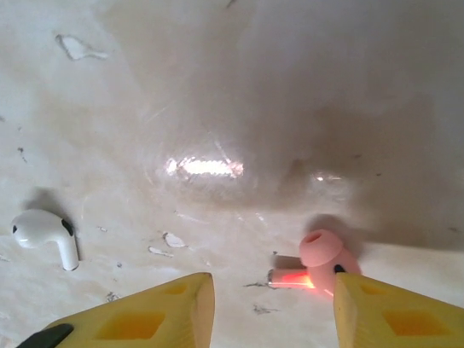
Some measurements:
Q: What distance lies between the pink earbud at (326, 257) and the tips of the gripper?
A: around 0.017 metres
